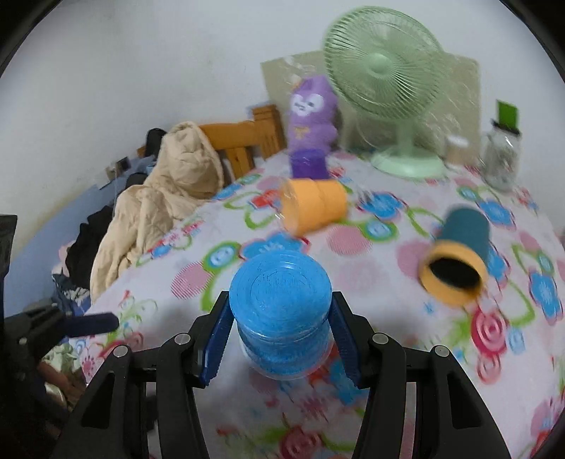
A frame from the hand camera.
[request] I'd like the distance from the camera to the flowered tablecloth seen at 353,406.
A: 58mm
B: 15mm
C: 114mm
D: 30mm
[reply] C
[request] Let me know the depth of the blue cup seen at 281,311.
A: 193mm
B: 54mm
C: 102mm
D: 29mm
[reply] C
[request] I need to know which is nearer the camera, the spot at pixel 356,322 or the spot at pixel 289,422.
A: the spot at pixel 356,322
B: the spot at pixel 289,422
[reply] A
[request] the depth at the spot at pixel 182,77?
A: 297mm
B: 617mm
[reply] B
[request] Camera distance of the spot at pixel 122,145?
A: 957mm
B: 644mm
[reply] A
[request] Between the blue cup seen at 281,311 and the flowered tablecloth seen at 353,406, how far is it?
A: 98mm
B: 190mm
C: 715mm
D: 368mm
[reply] A
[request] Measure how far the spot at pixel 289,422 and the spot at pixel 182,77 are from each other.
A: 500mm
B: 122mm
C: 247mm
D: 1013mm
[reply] D
